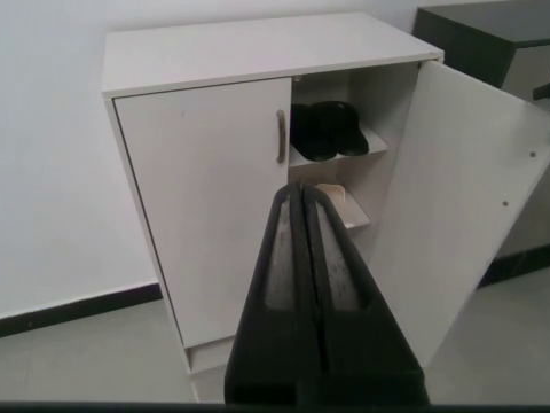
Question: What's the distance between the point at x=419, y=210 and the black slippers at x=329, y=130? Give it in centimetres. Tell me briefly.
Answer: 22.3cm or so.

Question: What's the distance between the door at x=468, y=207 and the cabinet at x=248, y=52? Give it in centimetres. Tell me briefly.
Answer: 39.5cm or so.

Question: What's the distance between the point at x=203, y=133 and the point at x=175, y=324? Give it in centimetres. Tell me briefly.
Answer: 40.8cm or so.

